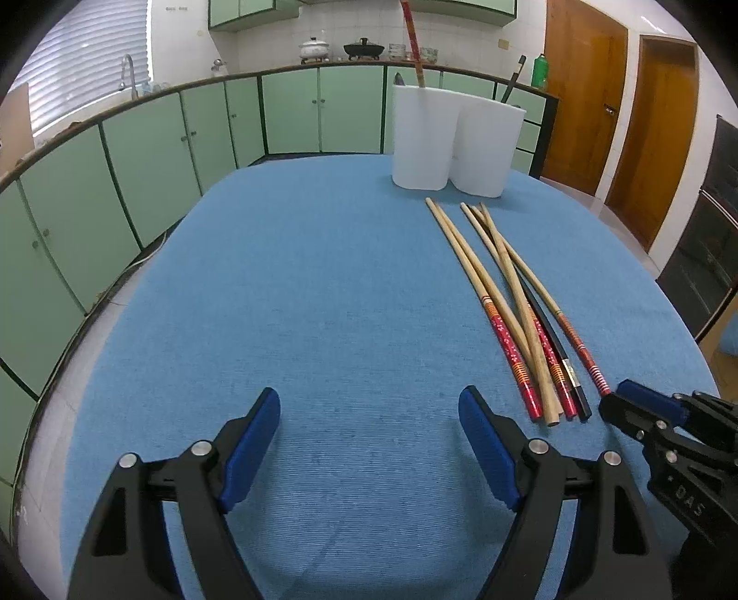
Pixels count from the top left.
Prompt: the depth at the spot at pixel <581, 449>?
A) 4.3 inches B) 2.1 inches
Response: A

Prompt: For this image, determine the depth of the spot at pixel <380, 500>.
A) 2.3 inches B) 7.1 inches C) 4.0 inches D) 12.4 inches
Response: C

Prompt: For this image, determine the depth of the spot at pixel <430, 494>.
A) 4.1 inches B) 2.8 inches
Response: A

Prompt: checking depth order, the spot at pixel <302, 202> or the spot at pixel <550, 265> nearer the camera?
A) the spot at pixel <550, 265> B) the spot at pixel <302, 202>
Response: A

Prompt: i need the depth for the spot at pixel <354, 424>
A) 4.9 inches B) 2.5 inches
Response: A

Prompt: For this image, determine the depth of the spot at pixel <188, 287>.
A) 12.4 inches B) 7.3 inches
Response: B

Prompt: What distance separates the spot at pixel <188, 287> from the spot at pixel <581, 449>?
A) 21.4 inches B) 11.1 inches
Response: B

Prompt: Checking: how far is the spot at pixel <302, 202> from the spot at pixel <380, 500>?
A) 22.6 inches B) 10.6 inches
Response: B

